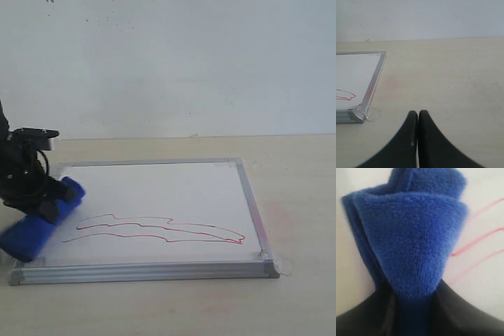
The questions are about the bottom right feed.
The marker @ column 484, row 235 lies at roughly 167 mm from the camera.
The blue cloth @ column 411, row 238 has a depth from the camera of 84 mm.
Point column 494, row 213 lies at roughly 165 mm from the camera.
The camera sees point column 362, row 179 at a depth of 145 mm.
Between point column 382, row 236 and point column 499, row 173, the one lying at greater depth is point column 499, row 173.
